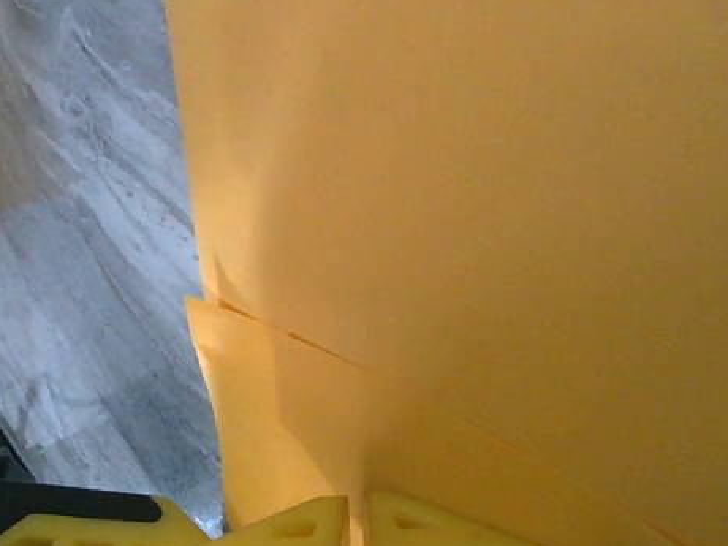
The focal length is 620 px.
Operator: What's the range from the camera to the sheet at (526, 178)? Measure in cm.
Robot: 5.9 cm
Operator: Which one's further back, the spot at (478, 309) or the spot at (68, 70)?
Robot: The spot at (68, 70)
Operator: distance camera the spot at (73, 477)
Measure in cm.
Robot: 26.9 cm
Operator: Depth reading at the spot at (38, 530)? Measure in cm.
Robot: 11.8 cm
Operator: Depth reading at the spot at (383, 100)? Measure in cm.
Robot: 7.0 cm
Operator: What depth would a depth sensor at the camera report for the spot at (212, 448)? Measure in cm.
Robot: 13.7 cm
